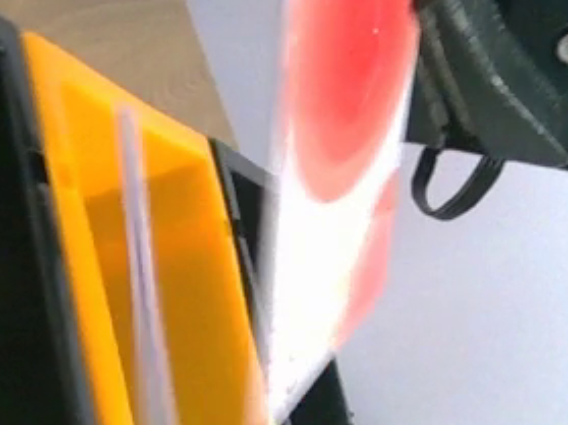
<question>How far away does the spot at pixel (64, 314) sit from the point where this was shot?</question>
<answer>roughly 0.160 metres</answer>
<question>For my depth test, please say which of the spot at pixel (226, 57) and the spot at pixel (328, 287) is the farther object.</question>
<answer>the spot at pixel (226, 57)</answer>
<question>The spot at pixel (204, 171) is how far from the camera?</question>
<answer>roughly 0.282 metres</answer>
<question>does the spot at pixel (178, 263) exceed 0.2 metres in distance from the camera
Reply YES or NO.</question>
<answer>YES</answer>
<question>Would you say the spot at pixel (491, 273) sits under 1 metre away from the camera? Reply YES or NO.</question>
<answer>YES</answer>
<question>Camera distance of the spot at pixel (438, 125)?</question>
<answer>roughly 0.194 metres</answer>
